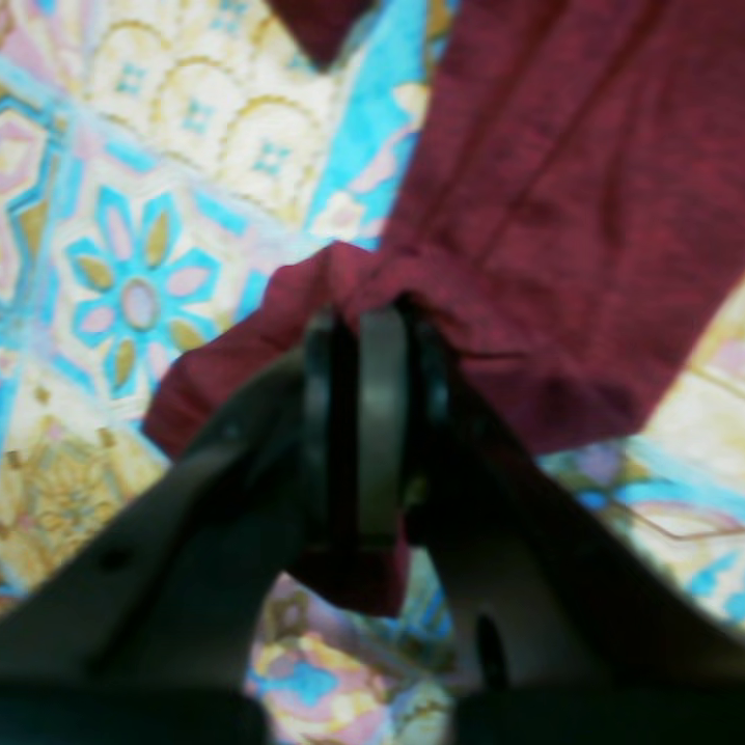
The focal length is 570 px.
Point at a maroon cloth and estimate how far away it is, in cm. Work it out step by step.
Position in the image: (638, 122)
Edge pixels: (421, 136), (690, 349)
Size in pixels = sqrt((690 - 421)**2 + (349 - 136)**2) = 343 px
Physical size ~ 7.7 cm
Depth = focal length * physical size / size in pixels = 570 * 7.7 / 343 = 12.8 cm
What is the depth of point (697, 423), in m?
0.121
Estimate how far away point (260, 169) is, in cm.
15.8
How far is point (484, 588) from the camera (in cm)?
7.7
